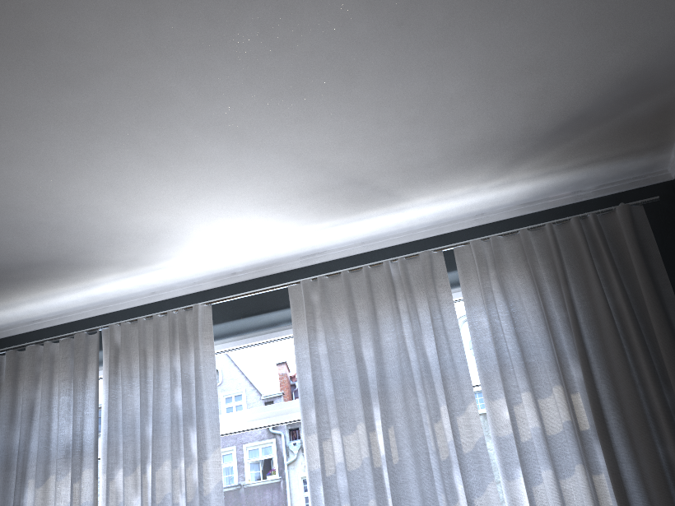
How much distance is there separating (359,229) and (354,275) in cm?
26

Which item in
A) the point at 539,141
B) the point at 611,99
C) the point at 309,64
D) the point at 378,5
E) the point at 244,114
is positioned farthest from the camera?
the point at 539,141

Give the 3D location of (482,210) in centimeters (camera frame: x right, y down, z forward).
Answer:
(77, -23, 389)

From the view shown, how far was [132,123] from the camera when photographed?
2845mm

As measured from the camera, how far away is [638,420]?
10.3 ft

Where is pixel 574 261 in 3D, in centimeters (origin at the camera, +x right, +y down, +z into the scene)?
(114, 4, 354)

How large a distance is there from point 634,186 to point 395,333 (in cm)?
145

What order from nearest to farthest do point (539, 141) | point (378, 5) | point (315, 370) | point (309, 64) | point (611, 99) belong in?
point (378, 5), point (309, 64), point (611, 99), point (539, 141), point (315, 370)

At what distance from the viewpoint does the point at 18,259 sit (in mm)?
3719

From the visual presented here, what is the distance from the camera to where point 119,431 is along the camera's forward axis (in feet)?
12.6

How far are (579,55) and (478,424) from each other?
167cm

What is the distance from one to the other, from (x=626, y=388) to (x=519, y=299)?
0.61 m

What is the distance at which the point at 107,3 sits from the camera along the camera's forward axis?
2284 millimetres

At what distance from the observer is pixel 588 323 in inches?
134

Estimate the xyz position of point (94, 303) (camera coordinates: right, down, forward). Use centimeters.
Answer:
(-144, 30, 432)

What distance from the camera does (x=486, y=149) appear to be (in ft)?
11.0

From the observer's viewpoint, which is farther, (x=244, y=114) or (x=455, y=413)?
(x=455, y=413)

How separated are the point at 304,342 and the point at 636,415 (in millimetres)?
1585

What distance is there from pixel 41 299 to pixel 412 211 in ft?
7.16

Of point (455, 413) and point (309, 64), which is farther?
point (455, 413)

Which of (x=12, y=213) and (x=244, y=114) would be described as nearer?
(x=244, y=114)

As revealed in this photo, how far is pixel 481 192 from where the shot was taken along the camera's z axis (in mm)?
3709

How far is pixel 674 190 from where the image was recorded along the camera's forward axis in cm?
372
